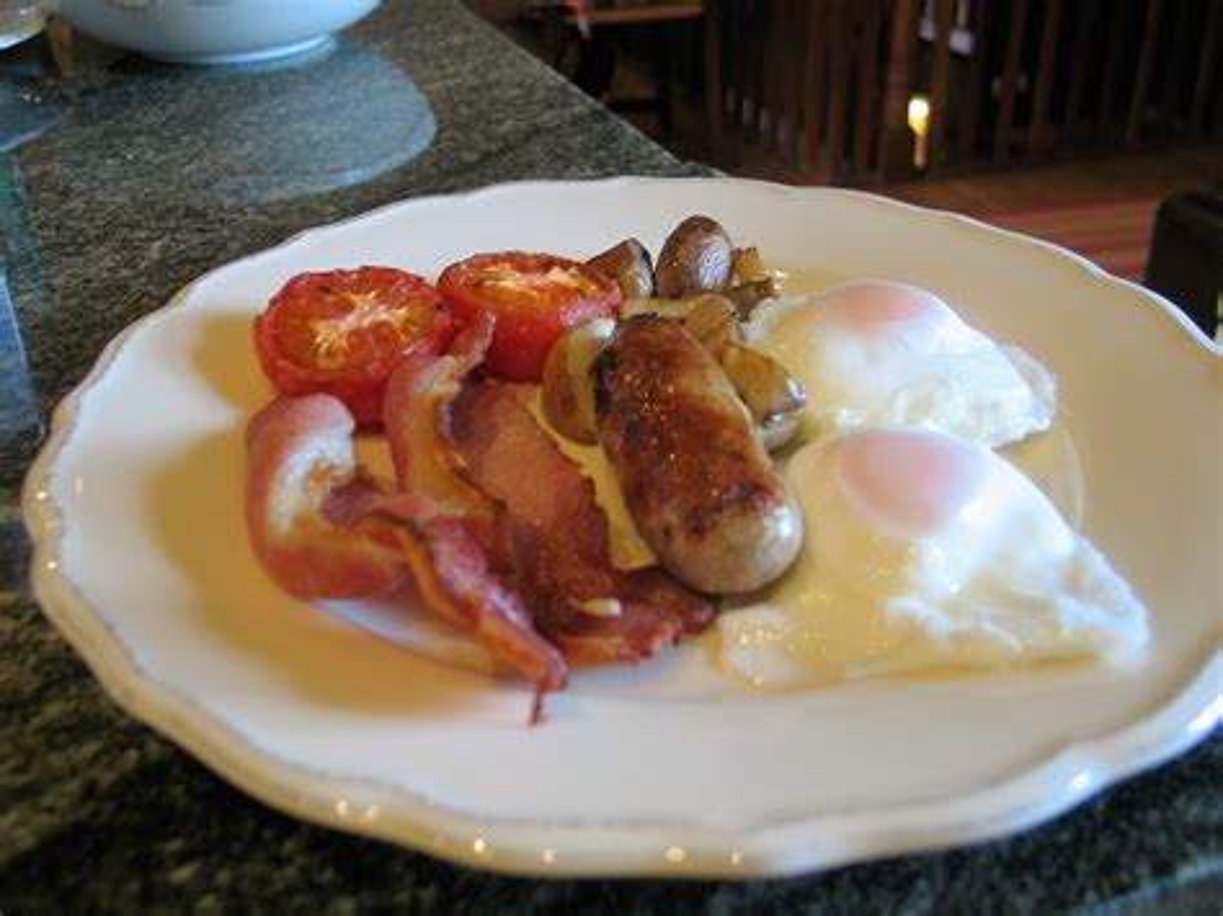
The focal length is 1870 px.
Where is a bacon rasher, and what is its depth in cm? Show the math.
Location: (455, 522)
Endpoints: (254, 424), (697, 630)
Apparent size = √((697 − 254)² + (630 − 424)²) = 489 px
Real size ≈ 11.3 cm
Depth = focal length × real size / apparent size = 1870 × 11.3 / 489 = 43.2 cm
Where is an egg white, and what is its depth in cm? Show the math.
Location: (924, 568)
Endpoints: (728, 610), (1126, 584)
Apparent size = √((1126 − 728)² + (610 − 584)²) = 399 px
Real size ≈ 9.1 cm
Depth = focal length × real size / apparent size = 1870 × 9.1 / 399 = 42.6 cm
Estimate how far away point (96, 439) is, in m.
0.46
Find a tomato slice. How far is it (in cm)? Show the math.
Location: (349, 334)
Endpoints: (259, 354), (450, 310)
Apparent size = √((450 − 259)² + (354 − 310)²) = 196 px
Real size ≈ 5.3 cm
Depth = focal length × real size / apparent size = 1870 × 5.3 / 196 = 50.6 cm
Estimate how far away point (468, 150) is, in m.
0.70
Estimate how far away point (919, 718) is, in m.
0.38
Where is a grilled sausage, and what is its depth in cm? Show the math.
Location: (690, 460)
Endpoints: (620, 323), (757, 587)
Apparent size = √((757 − 620)² + (587 − 323)²) = 297 px
Real size ≈ 6.9 cm
Depth = focal length × real size / apparent size = 1870 × 6.9 / 297 = 43.4 cm
